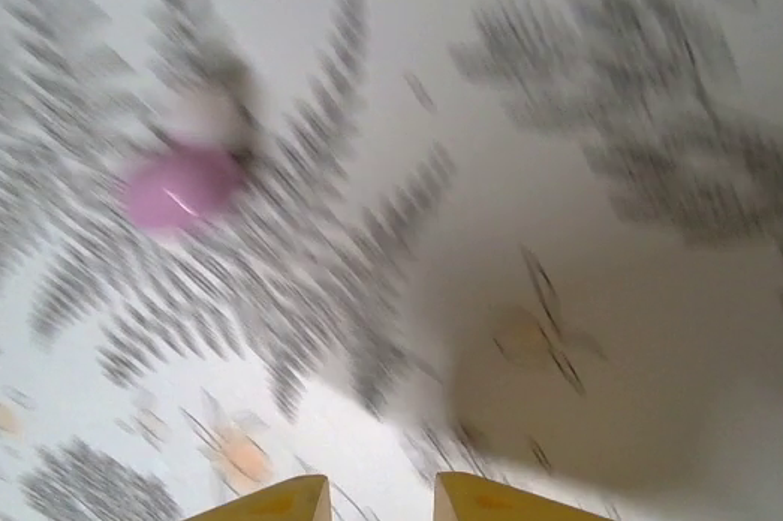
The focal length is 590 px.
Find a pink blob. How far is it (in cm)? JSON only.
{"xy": [180, 190], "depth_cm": 10.2}
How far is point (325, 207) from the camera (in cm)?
9.8
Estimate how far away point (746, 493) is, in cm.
8.7
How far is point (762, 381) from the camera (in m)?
0.081
